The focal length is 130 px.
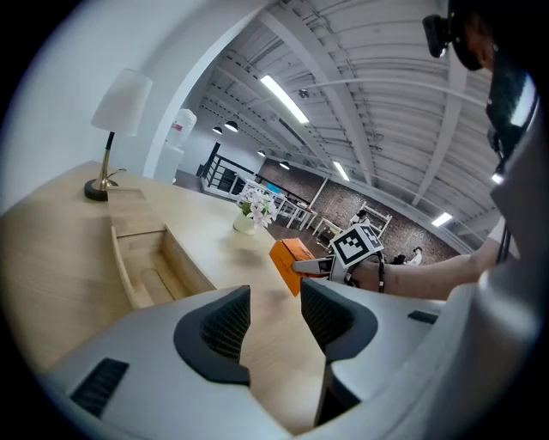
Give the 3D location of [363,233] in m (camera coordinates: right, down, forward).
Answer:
(0.161, 0.027, 0.212)

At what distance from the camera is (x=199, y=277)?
0.191 meters

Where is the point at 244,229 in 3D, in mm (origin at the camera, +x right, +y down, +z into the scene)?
(-137, 46, 555)

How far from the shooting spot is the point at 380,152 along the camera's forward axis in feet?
8.101

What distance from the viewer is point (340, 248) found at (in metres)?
0.231

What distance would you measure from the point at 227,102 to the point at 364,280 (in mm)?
5264

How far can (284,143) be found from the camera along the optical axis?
4600 mm

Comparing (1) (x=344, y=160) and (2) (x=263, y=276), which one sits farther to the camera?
(1) (x=344, y=160)

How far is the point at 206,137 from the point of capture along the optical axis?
433.8 centimetres

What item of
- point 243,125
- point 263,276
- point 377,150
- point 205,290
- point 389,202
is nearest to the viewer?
point 205,290

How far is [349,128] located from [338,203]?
9.087 feet

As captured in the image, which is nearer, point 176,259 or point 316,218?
point 176,259

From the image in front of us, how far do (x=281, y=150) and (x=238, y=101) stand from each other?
7.867 ft

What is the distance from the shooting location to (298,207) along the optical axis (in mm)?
3987

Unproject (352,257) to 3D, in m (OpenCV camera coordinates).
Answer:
(0.138, 0.071, 0.211)

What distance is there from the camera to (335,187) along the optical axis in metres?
4.487

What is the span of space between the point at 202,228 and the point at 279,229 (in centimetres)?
294.3

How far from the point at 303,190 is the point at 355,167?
200.2cm

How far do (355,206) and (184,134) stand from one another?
492.4 centimetres

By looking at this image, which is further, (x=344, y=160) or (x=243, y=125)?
(x=243, y=125)

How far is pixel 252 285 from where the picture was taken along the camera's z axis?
329 millimetres

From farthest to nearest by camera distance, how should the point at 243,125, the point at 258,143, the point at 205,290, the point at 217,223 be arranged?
the point at 258,143 > the point at 243,125 > the point at 217,223 > the point at 205,290

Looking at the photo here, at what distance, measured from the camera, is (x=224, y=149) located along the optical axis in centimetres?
474.8
